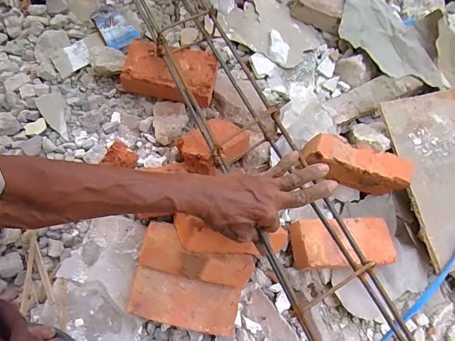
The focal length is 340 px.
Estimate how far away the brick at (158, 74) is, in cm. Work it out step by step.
Edges: (123, 64), (216, 81)
True size ≈ 17.0 cm
Size in pixels = √((216 - 123)² + (81 - 64)²) = 95 px
Distance from the camera = focal length × true size / size in pixels = 340 × 17.0 / 95 = 60.8 cm
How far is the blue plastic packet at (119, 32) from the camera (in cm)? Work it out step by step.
Edges: (97, 12), (122, 49)
True size ≈ 8.8 cm
Size in pixels = √((122 - 97)² + (49 - 12)²) = 45 px
Distance from the camera = focal length × true size / size in pixels = 340 × 8.8 / 45 = 66.5 cm
